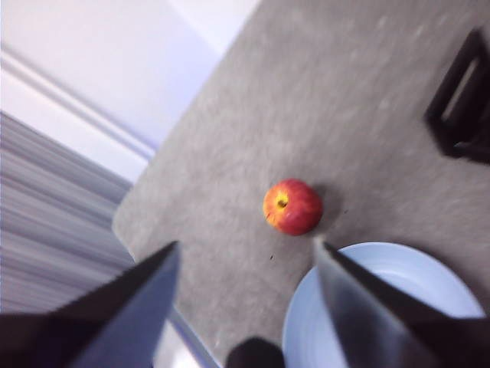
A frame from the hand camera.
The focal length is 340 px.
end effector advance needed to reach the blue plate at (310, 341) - 0.193 m
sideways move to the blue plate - right 0.069 m
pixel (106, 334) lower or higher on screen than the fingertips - lower
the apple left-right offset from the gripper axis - right 0.054 m
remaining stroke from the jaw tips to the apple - 0.274 m
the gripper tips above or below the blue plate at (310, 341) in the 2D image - above
